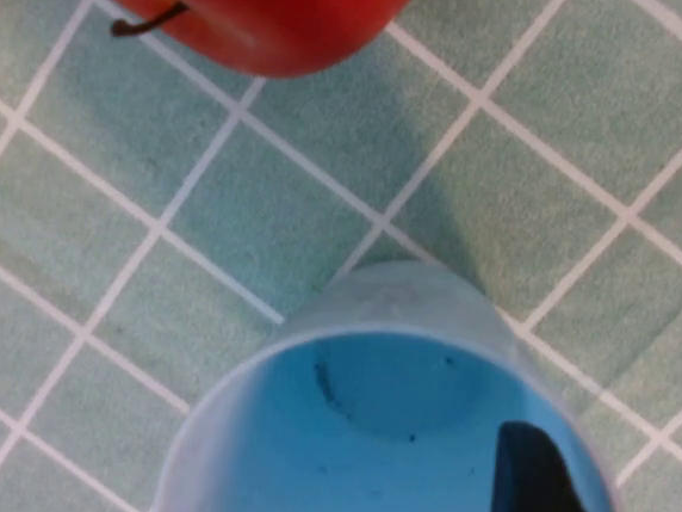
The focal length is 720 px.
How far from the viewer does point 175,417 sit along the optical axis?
0.234m

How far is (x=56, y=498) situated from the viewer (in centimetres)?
24.4

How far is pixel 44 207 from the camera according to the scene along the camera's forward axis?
22.3 cm

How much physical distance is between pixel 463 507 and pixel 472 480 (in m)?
0.012

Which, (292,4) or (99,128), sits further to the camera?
(99,128)

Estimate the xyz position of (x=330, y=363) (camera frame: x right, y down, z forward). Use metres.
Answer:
(-0.003, 0.033, 0.223)

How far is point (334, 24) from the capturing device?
0.148m

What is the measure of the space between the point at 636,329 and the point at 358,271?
0.276ft

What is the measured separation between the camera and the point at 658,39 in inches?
7.86

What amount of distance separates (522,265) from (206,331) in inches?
3.90

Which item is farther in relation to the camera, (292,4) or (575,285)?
(575,285)

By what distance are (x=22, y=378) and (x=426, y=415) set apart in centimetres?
13.2

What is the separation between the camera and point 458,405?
220 mm

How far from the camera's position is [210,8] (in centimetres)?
14.2

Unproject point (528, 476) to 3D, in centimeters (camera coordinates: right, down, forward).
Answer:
(2.3, 2.8, 9.0)

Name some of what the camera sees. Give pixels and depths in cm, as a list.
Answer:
- cup (354, 433): 21.8 cm
- apple (272, 20): 14.4 cm

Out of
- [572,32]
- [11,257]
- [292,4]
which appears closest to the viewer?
[292,4]

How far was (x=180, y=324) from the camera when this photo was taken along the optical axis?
0.227m
